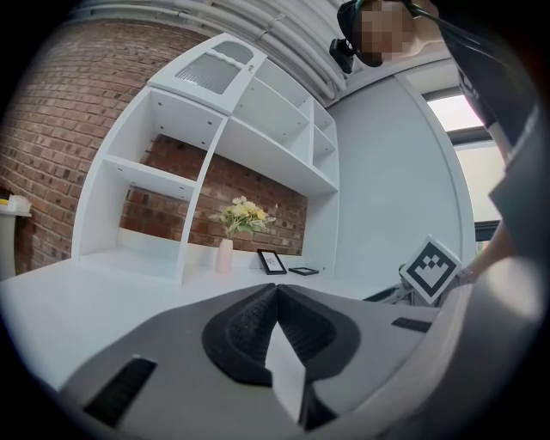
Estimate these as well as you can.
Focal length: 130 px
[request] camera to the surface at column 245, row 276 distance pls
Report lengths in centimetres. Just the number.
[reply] 44.6
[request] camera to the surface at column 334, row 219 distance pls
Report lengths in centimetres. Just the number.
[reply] 70.2
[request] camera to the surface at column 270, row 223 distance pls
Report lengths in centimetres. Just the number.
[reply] 78.9
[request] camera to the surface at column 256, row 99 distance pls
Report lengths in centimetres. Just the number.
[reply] 50.8
